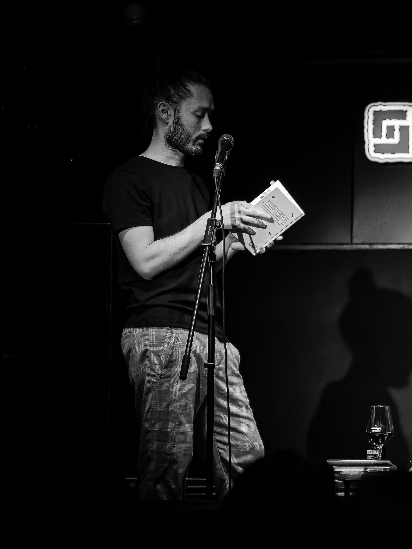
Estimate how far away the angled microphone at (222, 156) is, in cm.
814.8
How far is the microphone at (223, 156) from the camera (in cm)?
814.8
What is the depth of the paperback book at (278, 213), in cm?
816.0
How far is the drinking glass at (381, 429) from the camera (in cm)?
810.0
